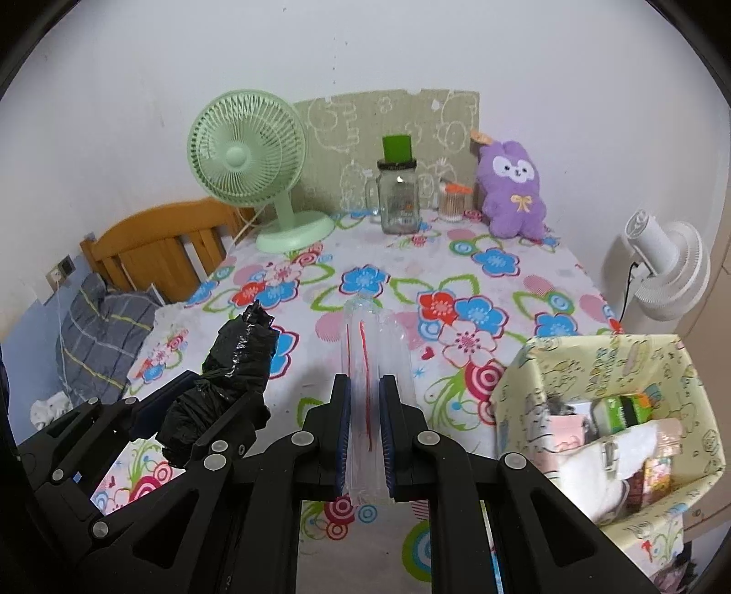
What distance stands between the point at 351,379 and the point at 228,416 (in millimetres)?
62

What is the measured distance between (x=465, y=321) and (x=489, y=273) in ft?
0.385

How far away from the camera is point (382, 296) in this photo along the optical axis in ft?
1.249

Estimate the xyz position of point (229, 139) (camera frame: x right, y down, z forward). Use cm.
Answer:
(-20.5, -26.8, 33.7)

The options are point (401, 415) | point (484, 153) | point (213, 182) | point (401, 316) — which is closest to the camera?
point (401, 415)

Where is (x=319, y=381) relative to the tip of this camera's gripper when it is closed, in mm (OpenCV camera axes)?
(-48, 35, 159)

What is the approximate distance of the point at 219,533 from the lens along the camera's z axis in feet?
0.152

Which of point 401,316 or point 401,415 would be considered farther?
point 401,316

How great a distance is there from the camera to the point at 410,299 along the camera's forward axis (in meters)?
0.368

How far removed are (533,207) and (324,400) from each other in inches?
19.19

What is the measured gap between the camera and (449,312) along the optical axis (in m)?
0.342

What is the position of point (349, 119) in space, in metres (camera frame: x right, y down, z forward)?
(-0.030, -0.410, 0.496)

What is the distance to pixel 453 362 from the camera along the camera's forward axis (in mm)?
285

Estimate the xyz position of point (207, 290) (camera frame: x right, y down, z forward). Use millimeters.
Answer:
(-286, -41, 459)

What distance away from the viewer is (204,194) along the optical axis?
2.061 ft

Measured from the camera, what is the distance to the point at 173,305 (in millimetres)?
632

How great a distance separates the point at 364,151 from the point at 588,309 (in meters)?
0.525

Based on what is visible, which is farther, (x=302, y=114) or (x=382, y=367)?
(x=302, y=114)

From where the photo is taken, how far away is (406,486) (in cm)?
6.5

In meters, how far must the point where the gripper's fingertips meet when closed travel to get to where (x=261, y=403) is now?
0.055

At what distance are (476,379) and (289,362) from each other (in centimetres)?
20.5

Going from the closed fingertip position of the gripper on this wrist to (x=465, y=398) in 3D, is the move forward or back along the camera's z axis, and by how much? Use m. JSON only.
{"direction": "forward", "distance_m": 0.121}

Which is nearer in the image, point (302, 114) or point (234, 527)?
point (234, 527)

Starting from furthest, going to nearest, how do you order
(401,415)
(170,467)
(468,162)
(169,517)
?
1. (468,162)
2. (170,467)
3. (401,415)
4. (169,517)

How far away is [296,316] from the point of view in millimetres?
373

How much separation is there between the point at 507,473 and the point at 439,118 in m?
0.617

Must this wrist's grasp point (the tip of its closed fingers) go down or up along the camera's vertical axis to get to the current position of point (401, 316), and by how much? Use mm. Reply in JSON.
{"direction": "up", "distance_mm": 33}
